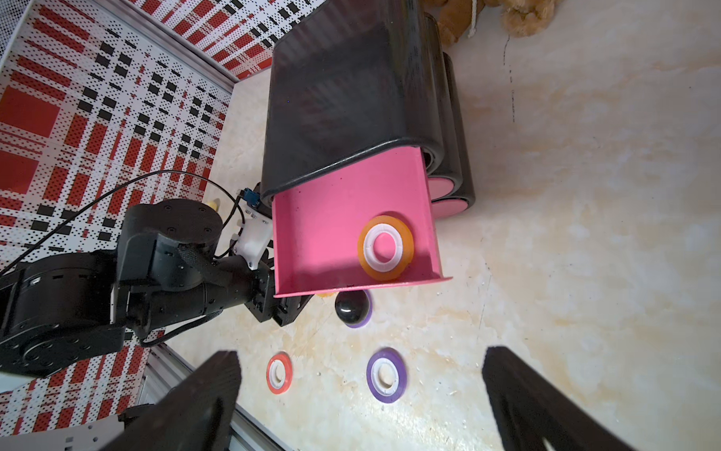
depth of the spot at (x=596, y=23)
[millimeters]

308

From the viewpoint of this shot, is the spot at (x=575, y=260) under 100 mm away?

No.

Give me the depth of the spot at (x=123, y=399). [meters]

0.66

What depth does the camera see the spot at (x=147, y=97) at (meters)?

0.67

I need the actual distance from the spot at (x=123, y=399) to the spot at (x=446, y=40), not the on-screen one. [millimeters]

1003

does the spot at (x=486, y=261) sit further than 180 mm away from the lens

Yes.

